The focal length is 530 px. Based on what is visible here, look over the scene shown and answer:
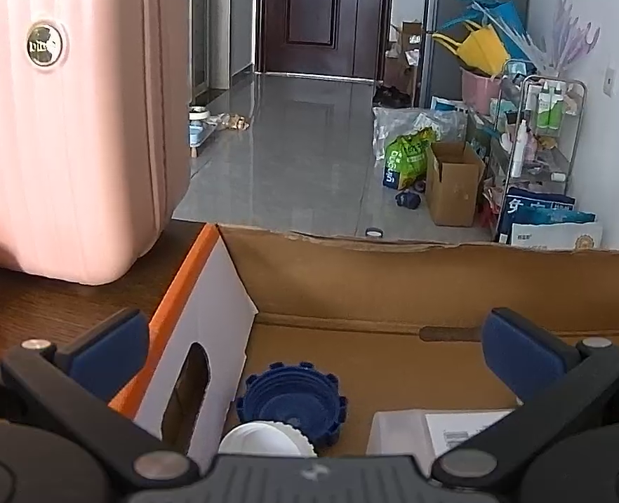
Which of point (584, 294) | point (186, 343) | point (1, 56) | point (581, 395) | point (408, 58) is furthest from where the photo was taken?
point (408, 58)

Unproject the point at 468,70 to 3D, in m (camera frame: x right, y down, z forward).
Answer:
(0.793, -0.885, 2.414)

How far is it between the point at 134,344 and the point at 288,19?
4649 millimetres

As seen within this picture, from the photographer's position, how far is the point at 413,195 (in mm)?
2291

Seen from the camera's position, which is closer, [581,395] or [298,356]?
[581,395]

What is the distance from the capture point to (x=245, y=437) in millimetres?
205

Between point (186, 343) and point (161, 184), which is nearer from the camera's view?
point (186, 343)

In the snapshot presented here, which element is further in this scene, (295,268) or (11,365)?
(295,268)

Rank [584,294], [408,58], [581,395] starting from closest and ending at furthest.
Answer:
1. [581,395]
2. [584,294]
3. [408,58]

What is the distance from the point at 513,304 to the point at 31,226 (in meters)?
0.327

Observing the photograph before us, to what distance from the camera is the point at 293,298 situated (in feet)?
1.098

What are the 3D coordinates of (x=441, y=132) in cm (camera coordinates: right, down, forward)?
(65.5, -57.7, 249.2)

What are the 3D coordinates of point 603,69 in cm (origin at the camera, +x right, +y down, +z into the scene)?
(100.9, -59.3, 151.4)

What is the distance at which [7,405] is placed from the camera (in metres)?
0.085

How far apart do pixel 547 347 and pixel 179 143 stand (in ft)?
1.120

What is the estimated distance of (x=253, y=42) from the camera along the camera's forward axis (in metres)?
4.419

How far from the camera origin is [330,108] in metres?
3.661

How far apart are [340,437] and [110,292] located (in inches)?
7.75

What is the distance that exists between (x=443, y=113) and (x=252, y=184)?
1.023 m

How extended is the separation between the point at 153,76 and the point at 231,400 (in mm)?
208

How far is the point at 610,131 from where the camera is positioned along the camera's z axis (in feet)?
4.777

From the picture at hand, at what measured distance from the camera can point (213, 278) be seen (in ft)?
0.951

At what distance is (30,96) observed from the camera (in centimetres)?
27.8
